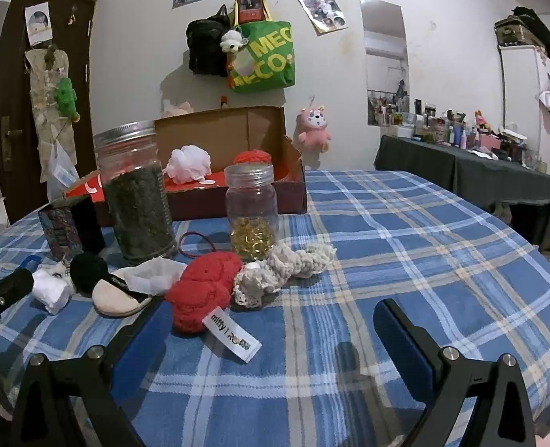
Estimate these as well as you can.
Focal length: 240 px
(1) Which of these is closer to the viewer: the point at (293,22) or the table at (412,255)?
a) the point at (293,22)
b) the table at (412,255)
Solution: b
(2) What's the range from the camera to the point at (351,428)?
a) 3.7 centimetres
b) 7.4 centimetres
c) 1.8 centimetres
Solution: b
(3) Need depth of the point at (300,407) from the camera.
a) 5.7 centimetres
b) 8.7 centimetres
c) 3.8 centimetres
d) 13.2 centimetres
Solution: b
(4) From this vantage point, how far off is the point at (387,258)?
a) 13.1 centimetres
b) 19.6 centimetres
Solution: b
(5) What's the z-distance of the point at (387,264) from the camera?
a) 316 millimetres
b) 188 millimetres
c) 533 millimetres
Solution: b
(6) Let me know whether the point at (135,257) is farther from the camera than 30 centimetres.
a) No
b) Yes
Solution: a
